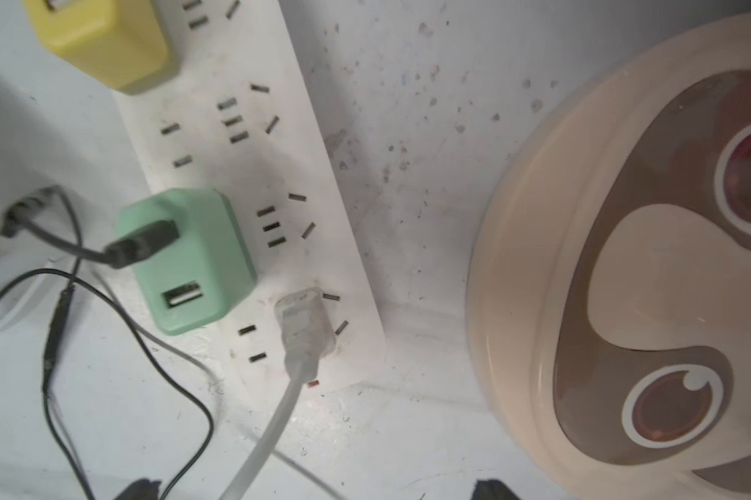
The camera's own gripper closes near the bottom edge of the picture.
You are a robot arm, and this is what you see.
how far is the green charger located at (192,260) off the gripper line vertically in the hand cam
(in mm) Tell me briefly.
A correction of 44 mm up.
Identify whether the yellow charger located at (96,17) is left or right of the gripper in the image. Answer in a sentence.
It's left for the yellow charger located at (96,17).
If the end effector travels 46 mm straight along where it's pointed, does it stop short of the white plug? Return a boolean.
true
Is the green charger located at (192,260) sitting left or right of the fingertips? Tell me briefly.
Left, I think.
Sideways distance, fingertips to the white plug? (in mm) Tell me briefly.
Close to 9 mm to the left.
Measured only along the gripper's pointing direction, how far away from the fingertips is the green charger located at (192,260)? (in mm) Answer in a sentence.
The green charger located at (192,260) is 42 mm ahead.
Moving forward 37 mm along where it's aimed, does the hand stay short of the yellow charger located at (96,17)? Return a boolean.
true
